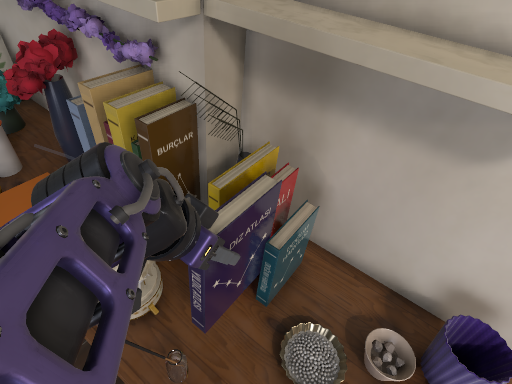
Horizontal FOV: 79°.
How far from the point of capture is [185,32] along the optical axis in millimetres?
557

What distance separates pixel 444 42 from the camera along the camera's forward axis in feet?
1.376

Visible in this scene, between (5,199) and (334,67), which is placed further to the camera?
(5,199)

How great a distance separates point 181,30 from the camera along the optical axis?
1.837ft

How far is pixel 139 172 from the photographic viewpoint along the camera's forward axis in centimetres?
21.6

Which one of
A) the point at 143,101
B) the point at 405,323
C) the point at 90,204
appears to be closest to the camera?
the point at 90,204

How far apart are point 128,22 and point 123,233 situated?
0.618 m

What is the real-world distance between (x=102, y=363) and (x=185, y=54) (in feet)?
1.898

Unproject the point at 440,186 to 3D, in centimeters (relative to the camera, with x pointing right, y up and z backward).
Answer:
(32.2, 1.0, -54.1)

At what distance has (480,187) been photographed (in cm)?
50.2

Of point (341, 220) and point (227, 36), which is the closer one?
point (227, 36)

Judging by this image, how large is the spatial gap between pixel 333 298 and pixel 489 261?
0.307 metres

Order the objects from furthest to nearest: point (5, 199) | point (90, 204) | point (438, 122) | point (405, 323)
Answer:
point (5, 199)
point (405, 323)
point (438, 122)
point (90, 204)

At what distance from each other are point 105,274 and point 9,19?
1239mm

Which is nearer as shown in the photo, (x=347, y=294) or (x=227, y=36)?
(x=227, y=36)

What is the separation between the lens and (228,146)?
2.507 feet

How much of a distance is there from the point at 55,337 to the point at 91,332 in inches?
23.53

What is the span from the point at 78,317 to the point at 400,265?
69.1 cm

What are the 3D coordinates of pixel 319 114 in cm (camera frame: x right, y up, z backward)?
(12.6, 15.3, -61.4)

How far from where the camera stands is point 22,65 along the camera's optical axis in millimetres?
725

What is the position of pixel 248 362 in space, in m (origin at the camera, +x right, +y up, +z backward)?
(-0.014, -0.323, -0.588)

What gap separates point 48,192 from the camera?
0.199 meters

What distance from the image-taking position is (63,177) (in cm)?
20.1
